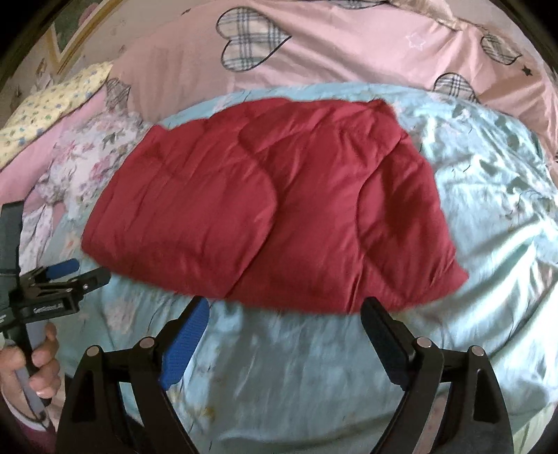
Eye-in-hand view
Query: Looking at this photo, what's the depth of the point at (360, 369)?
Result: That's 136mm.
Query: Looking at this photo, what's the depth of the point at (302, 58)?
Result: That's 401mm.
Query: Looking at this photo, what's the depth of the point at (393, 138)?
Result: That's 194mm.
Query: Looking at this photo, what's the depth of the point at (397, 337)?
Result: That's 70mm.
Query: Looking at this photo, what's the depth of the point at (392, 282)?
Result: That's 126mm.
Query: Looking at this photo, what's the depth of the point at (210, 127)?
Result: That's 271mm.
